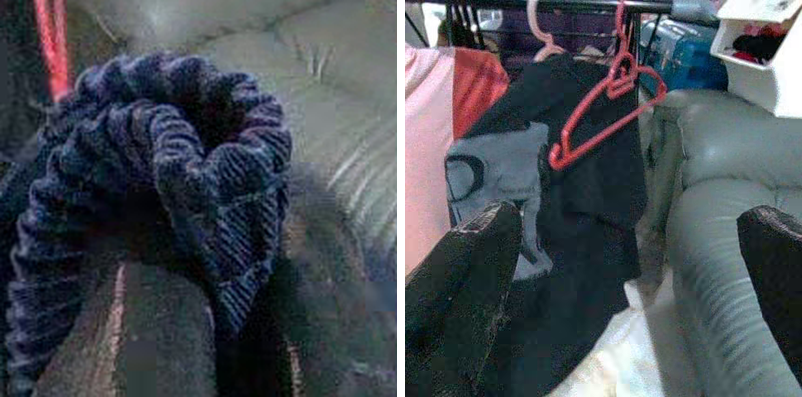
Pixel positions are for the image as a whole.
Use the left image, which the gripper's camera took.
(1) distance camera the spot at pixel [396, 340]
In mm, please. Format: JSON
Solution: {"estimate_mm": 68}
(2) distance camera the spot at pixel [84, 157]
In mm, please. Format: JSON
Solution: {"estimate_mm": 93}
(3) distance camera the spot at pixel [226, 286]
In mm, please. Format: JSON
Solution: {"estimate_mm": 72}
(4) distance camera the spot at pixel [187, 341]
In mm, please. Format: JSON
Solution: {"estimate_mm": 65}
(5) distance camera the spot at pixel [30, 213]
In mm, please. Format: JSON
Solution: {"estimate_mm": 102}
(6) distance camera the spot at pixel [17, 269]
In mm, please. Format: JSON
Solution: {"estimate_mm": 107}
